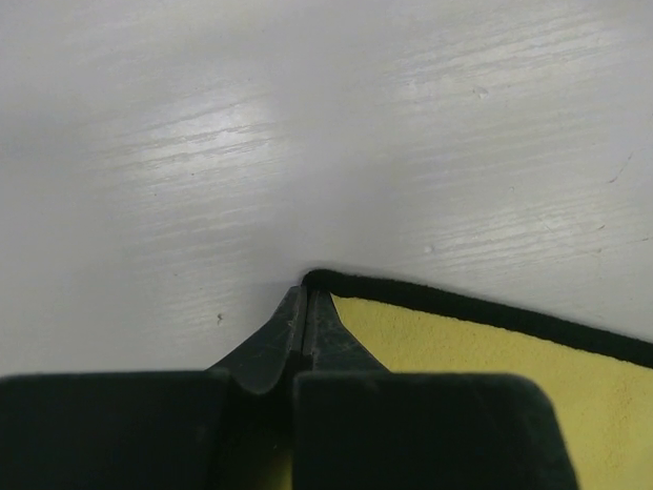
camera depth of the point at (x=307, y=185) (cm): 13.9
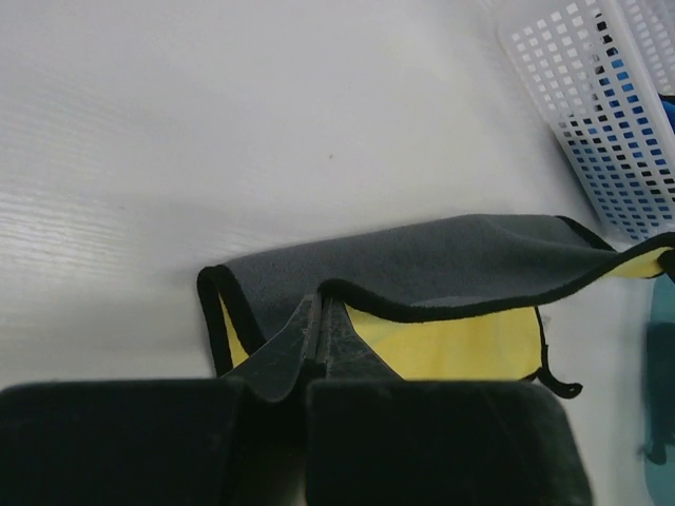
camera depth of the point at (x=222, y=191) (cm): 23.1
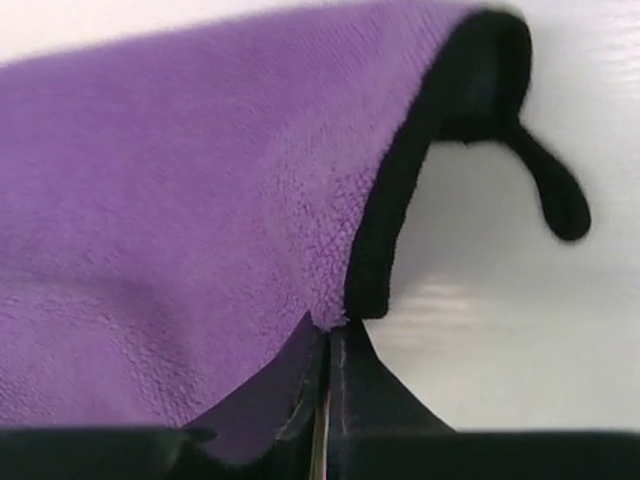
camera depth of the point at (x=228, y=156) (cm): 20.8
